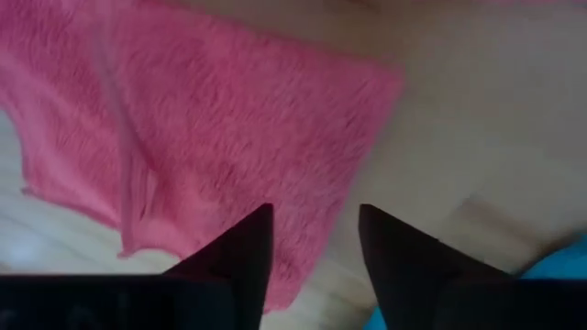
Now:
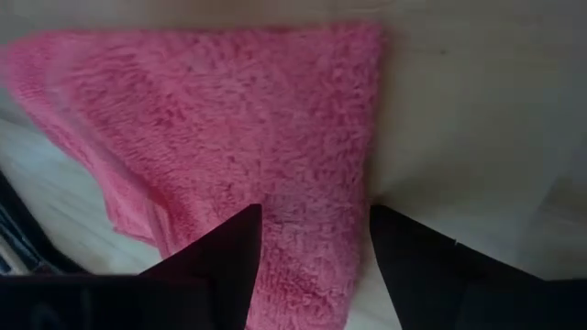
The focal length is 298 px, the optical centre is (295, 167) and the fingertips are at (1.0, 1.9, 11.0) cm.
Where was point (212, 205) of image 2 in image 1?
[206, 181]
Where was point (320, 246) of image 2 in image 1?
[310, 225]
